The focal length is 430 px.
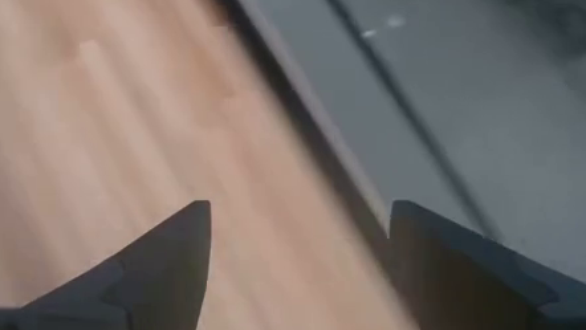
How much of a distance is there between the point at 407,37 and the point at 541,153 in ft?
2.67

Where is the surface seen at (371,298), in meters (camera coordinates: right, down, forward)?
(0.075, 0.128, 0.424)

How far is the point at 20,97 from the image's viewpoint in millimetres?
337

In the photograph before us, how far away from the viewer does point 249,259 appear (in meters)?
0.38

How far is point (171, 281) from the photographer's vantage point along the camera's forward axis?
0.07 meters

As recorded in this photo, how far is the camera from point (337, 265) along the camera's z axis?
0.42m

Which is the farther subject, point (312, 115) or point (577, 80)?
point (577, 80)

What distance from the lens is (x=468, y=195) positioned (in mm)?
1740

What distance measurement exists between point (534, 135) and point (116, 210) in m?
2.10

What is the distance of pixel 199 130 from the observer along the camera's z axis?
397 mm

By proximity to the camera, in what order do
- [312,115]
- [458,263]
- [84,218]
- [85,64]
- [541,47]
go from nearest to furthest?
[458,263] → [84,218] → [85,64] → [312,115] → [541,47]

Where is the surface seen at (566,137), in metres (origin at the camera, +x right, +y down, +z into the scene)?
(1.307, -0.136, 2.124)

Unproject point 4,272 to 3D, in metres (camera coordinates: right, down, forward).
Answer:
(-0.207, 0.077, 0.299)

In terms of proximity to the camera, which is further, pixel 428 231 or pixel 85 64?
pixel 85 64

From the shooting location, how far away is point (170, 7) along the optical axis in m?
0.42

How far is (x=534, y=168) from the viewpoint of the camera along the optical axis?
1.96 m

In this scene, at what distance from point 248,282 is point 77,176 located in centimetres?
16.8

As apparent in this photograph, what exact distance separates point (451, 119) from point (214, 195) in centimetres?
162.6

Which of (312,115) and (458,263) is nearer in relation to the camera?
(458,263)

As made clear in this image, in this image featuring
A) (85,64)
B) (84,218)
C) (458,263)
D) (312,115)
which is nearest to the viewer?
(458,263)

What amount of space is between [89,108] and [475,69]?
1954mm

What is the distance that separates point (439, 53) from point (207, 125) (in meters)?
1.74

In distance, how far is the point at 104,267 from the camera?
2.70 inches
